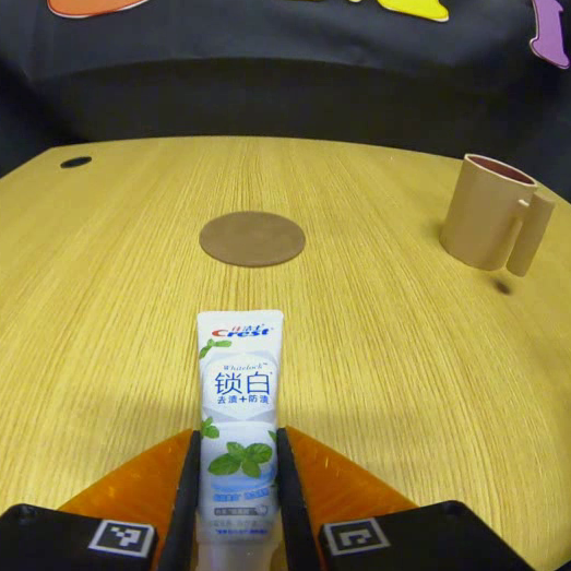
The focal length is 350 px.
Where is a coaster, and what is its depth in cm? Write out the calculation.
Location: (251, 238)
Endpoints: (199, 239), (306, 239)
Size in the image = 306 - 199 = 107 px
Real size ~ 9.5 cm
Depth = focal length * real size / size in the image = 350 * 9.5 / 107 = 31.1 cm
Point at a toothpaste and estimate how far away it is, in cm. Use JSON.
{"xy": [239, 418], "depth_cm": 12.9}
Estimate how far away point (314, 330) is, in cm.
21.9
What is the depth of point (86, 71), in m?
0.452
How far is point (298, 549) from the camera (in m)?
0.064
